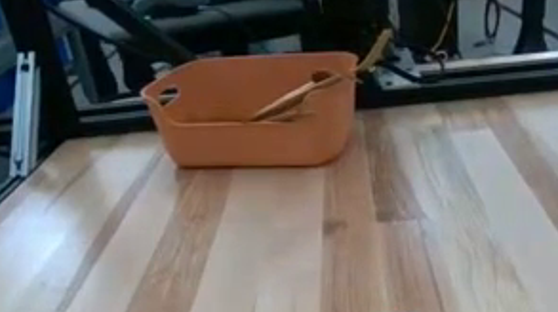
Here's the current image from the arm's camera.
Question: Grasp planning: width of the orange bin?
Answer: approx. 20.0 cm

Question: Camera-to-orange bin range?
Answer: approx. 70.3 cm

